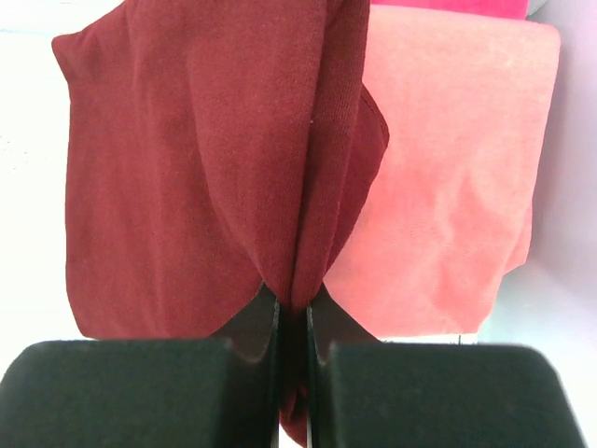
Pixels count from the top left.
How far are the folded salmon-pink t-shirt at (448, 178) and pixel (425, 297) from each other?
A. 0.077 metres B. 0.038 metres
A. 0.077 metres
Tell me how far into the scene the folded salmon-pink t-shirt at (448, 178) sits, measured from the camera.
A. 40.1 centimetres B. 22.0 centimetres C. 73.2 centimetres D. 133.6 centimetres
B. 22.0 centimetres
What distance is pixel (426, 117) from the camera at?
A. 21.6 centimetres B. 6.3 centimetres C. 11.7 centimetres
A. 21.6 centimetres
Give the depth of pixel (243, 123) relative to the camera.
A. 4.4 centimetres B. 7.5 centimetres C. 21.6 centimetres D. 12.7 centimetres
D. 12.7 centimetres
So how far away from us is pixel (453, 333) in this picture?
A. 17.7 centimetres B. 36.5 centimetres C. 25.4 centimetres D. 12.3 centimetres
C. 25.4 centimetres
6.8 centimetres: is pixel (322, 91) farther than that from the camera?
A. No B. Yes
B. Yes
